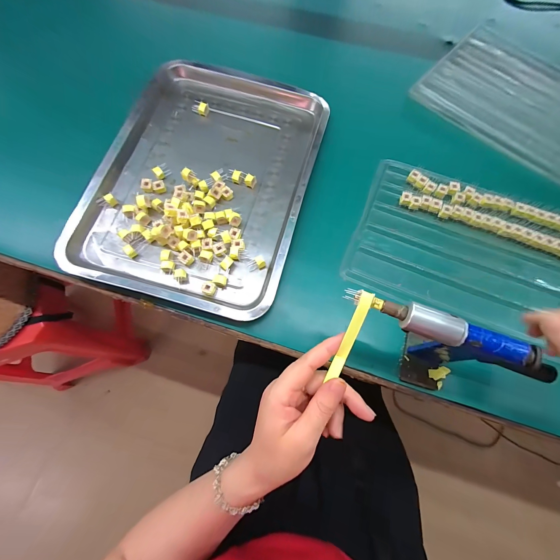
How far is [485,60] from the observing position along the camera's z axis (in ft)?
1.531

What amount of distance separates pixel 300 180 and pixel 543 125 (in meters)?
0.414

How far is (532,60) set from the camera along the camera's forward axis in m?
0.469

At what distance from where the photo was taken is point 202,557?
0.260m

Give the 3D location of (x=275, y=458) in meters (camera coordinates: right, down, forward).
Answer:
(-0.004, 0.144, 0.215)

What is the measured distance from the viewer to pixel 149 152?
0.410 metres

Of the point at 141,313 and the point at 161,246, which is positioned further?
the point at 141,313

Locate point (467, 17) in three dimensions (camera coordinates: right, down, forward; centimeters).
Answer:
(37.2, -52.0, 52.8)

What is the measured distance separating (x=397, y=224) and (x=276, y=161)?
207 millimetres

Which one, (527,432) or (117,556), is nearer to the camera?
(117,556)

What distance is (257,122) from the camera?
17.27 inches

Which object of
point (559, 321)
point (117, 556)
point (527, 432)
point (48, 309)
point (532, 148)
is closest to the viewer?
point (559, 321)

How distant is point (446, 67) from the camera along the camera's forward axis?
1.499ft

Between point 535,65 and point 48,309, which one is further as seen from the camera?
point 48,309

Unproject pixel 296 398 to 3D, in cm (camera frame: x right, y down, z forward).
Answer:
(1.4, 10.2, 22.9)

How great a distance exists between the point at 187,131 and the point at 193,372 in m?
0.882

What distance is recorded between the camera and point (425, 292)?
0.347 metres

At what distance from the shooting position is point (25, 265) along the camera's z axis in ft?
1.189

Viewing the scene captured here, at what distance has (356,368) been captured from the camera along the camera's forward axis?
32.4 centimetres

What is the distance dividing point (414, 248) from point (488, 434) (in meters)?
0.961

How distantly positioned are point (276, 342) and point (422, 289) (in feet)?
0.665

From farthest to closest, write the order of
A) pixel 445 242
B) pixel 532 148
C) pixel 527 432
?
pixel 527 432, pixel 532 148, pixel 445 242

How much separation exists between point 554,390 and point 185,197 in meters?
0.515
